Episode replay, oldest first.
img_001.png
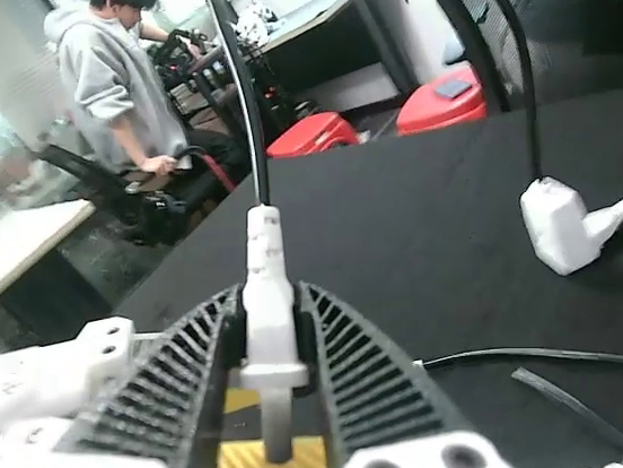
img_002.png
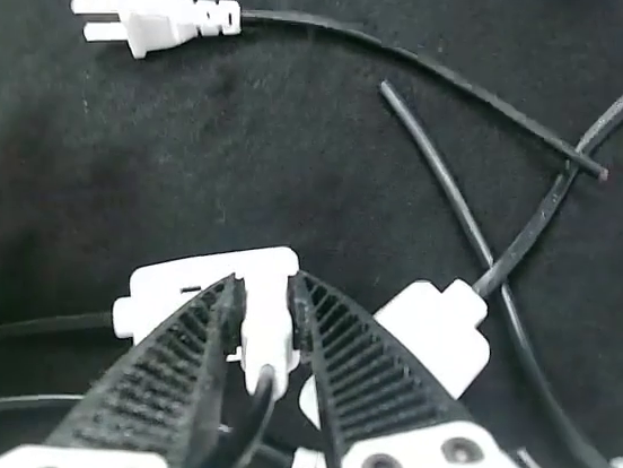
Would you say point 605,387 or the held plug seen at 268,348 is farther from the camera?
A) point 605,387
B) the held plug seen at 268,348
A)
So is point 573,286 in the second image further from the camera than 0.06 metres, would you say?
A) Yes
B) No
A)
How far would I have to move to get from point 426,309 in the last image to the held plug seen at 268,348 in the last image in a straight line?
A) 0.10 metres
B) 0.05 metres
B)
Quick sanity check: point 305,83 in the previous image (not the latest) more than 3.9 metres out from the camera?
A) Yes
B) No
B)
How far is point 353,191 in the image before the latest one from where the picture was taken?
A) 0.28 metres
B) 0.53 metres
B)
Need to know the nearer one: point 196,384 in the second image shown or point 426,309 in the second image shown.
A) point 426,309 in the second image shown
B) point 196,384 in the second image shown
B)
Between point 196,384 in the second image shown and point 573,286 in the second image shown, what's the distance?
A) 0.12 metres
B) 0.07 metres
A)
